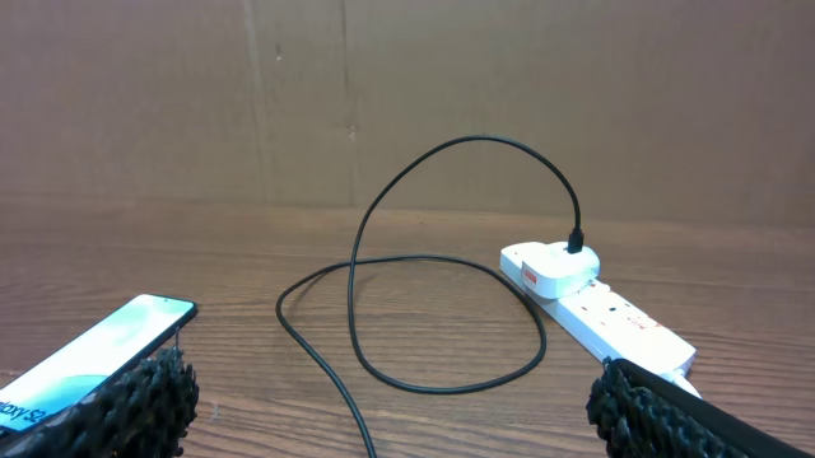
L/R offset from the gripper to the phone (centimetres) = left: 26
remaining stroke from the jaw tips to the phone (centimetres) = 20
